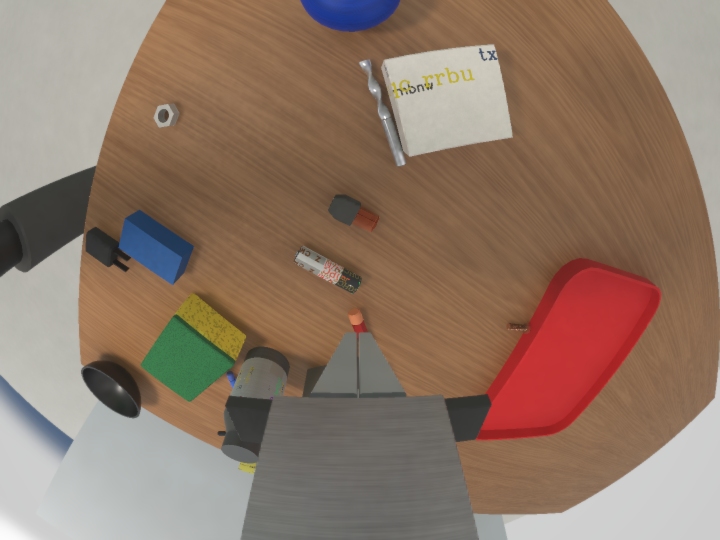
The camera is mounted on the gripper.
Guess how far the point at <503, 343> is from the lens. [centimetres]
26.8
How far does the camera sit from the sponge near <193, 349>? [centimetres]
22.4
Any idea how far the bolt near <519, 327> is from the bottle near <255, 382>? [centimetres]
23.5
